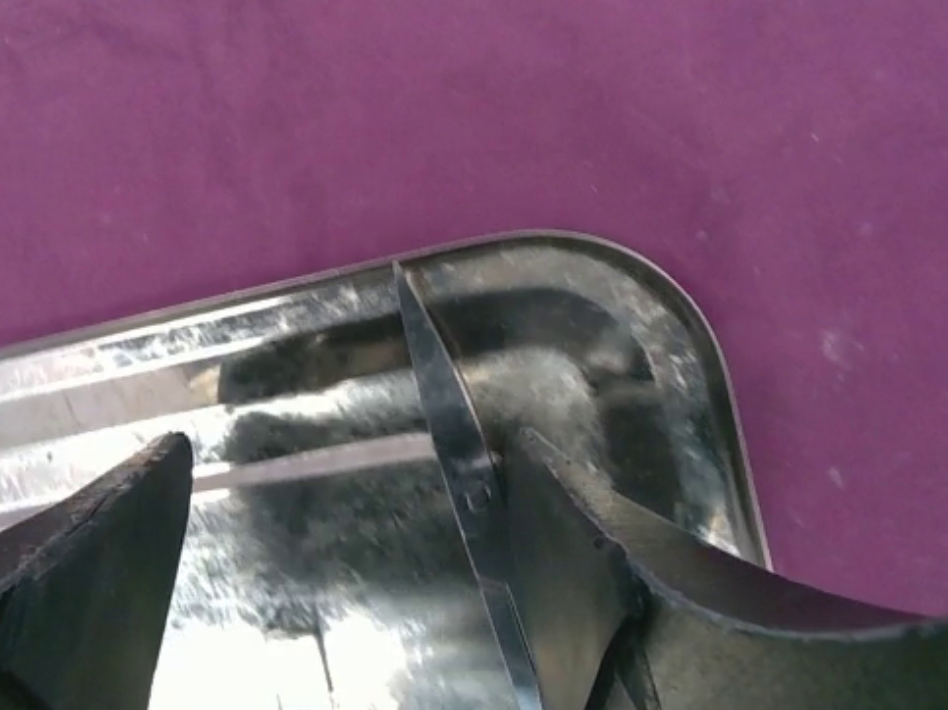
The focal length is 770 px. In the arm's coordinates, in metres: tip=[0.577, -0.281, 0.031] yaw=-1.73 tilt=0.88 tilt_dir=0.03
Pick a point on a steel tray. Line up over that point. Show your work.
Steel tray: pixel (328, 652)
Where the gripper would land: (356, 438)
Offset right in the image ≈ -0.005 m
Offset up in the image ≈ -0.043 m
Image right, in the arm's axes = (cos(yaw), sin(yaw)) = (cos(-1.73), sin(-1.73)) = (-0.159, -0.987)
Image up, in the arm's axes = (-sin(yaw), cos(yaw)) = (0.987, -0.159)
Move = offset right * image right + offset up * image up = -0.005 * (-0.159, -0.987) + (-0.043) * (0.987, -0.159) = (-0.042, 0.012) m
New position = tip + move = (0.577, -0.281) + (-0.042, 0.012) = (0.535, -0.269) m
Length of the move = sqrt((-0.042)^2 + 0.012^2) = 0.044 m
Lined up already (within 0.02 m)? 0.044 >= 0.02, so no
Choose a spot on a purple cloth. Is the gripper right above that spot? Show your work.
Purple cloth: pixel (717, 55)
Where the gripper would land: (356, 438)
Offset right in the image ≈ 0.068 m
Offset up in the image ≈ 0.073 m
Image right, in the arm's axes = (cos(yaw), sin(yaw)) = (cos(-1.73), sin(-1.73)) = (-0.159, -0.987)
Image up, in the arm's axes = (-sin(yaw), cos(yaw)) = (0.987, -0.159)
Move = offset right * image right + offset up * image up = 0.068 * (-0.159, -0.987) + 0.073 * (0.987, -0.159) = (0.061, -0.079) m
New position = tip + move = (0.577, -0.281) + (0.061, -0.079) = (0.638, -0.360) m
Length of the move = sqrt(0.061^2 + (-0.079)^2) = 0.100 m
Lined up (within 0.02 m)? 0.100 >= 0.02, so no
